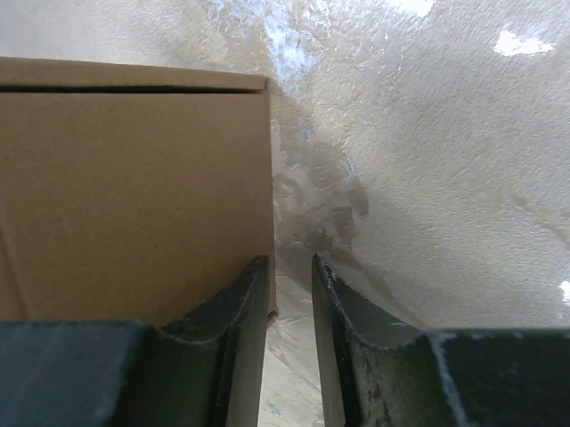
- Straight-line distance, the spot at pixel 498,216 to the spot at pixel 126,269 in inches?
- Around 4.6 inches.
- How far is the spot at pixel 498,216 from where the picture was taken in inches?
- Around 4.4 inches.
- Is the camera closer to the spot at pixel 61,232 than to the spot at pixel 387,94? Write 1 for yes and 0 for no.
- 1
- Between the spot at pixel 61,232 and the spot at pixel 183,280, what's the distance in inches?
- Around 1.7 inches.
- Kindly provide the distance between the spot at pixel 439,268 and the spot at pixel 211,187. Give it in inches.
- Around 3.4 inches.
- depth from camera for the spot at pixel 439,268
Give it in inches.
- Around 5.0 inches.
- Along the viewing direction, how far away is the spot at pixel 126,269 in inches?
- Around 4.1 inches.
